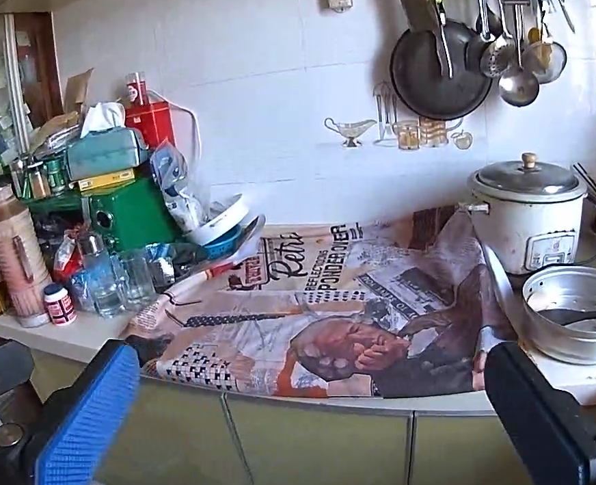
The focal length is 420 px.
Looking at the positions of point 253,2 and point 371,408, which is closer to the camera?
point 371,408

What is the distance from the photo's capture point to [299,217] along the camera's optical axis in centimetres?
114.1

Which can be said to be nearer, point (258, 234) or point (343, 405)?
point (343, 405)

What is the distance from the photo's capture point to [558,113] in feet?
2.769

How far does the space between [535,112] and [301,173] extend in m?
0.618

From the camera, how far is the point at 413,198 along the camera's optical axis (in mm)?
1036

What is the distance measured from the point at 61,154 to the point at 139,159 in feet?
0.793

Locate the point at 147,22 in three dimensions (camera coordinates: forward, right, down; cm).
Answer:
(103.7, -43.6, -62.4)

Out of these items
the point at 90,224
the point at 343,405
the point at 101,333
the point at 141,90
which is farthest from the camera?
the point at 141,90

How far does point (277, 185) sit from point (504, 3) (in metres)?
0.733

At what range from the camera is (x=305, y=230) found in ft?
3.718

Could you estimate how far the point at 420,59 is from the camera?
0.823 m

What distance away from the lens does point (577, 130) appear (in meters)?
0.843

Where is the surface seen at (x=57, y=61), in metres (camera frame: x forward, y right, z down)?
(1.168, -0.820, -0.603)

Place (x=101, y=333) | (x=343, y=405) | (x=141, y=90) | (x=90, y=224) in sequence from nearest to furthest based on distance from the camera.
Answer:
1. (x=343, y=405)
2. (x=101, y=333)
3. (x=90, y=224)
4. (x=141, y=90)

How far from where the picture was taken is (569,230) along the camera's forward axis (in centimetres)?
67.5

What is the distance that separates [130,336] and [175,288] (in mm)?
154

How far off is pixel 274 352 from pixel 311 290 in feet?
0.697

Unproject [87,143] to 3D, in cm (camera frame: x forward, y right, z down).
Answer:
(96.3, -53.9, -24.9)

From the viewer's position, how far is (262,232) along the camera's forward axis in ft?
3.801

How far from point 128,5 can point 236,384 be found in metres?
1.074

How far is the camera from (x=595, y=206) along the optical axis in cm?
80.2

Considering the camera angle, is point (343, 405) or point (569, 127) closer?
point (343, 405)
